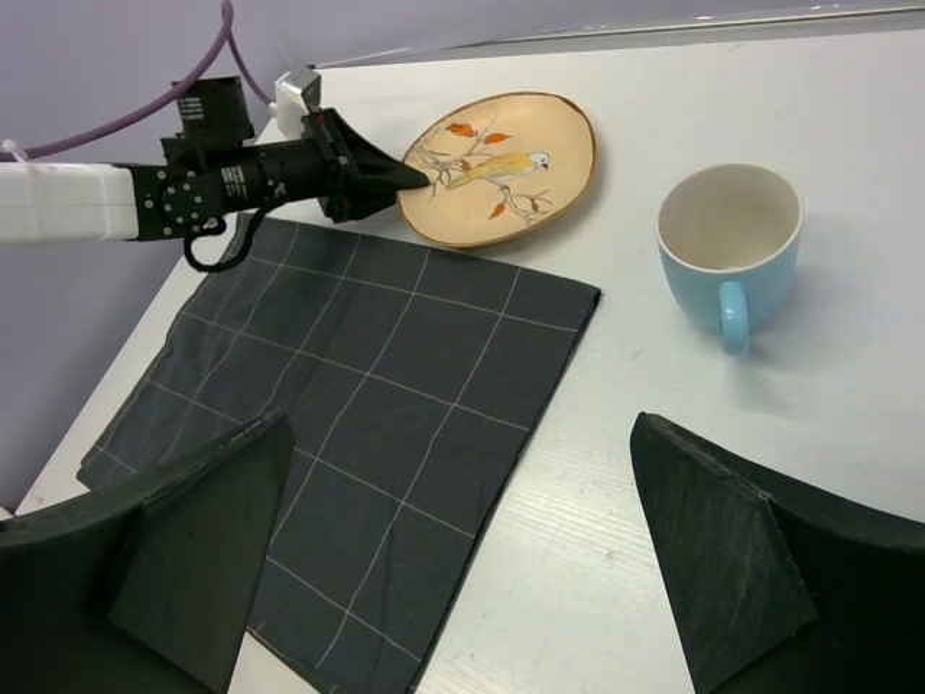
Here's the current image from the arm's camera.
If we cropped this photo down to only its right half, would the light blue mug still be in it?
yes
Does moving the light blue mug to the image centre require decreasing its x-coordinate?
yes
